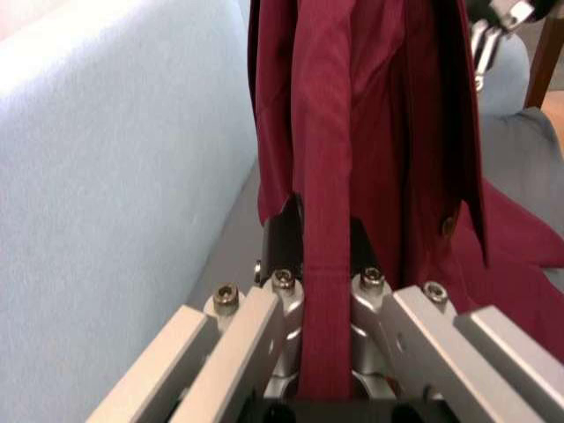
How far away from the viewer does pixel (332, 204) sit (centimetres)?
9.8cm
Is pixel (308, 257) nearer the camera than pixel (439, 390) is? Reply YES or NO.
NO
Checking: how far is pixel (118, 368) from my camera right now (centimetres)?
43.5cm
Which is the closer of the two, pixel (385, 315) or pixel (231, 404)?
pixel (231, 404)
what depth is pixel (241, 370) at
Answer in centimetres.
6.5cm
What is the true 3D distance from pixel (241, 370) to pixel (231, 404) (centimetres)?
0.6cm
